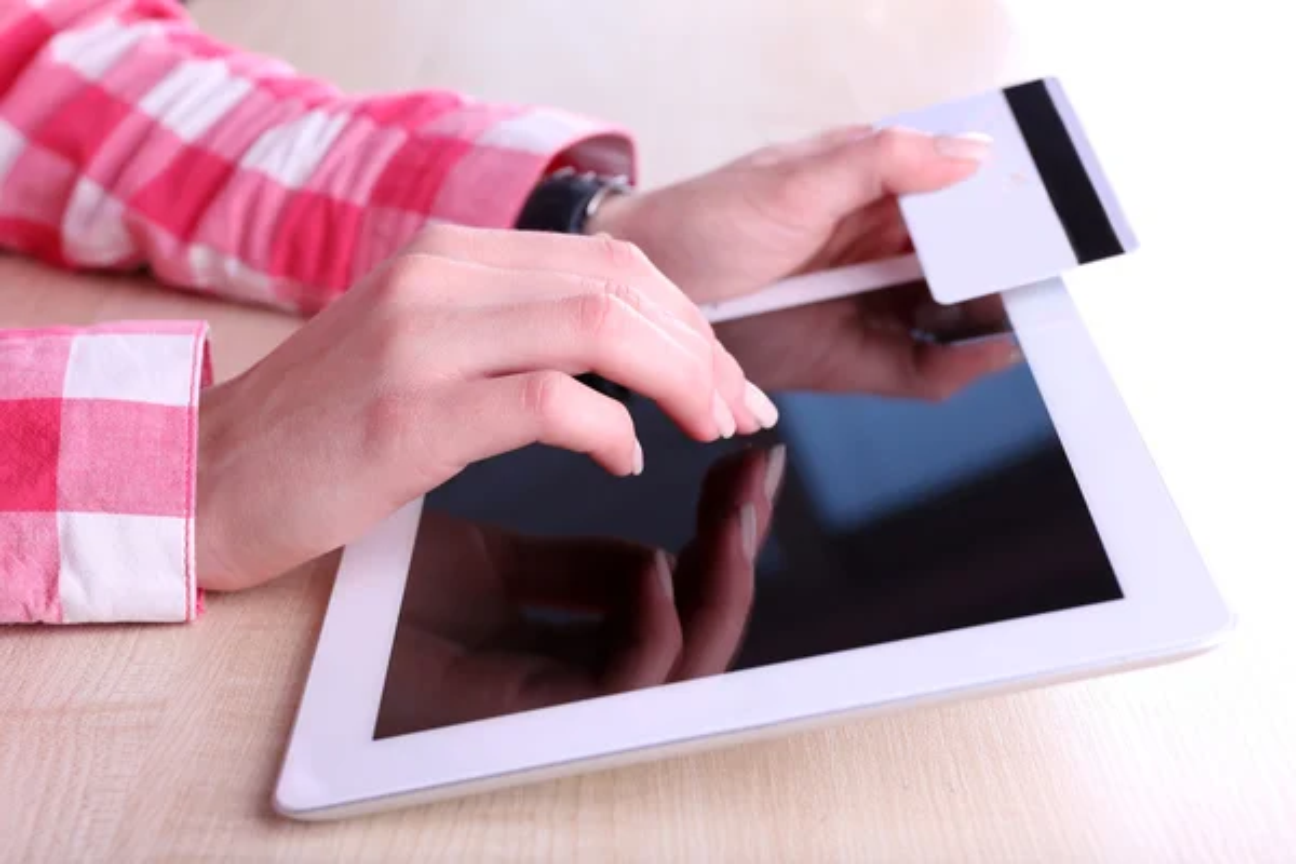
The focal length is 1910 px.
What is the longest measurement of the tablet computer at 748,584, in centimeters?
Looks like 22 centimeters.
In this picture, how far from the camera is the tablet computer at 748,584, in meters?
The depth is 0.48 meters.
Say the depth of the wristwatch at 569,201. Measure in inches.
That's 25 inches.
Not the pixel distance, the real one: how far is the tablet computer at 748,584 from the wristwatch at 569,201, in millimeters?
My estimate is 193 millimeters.
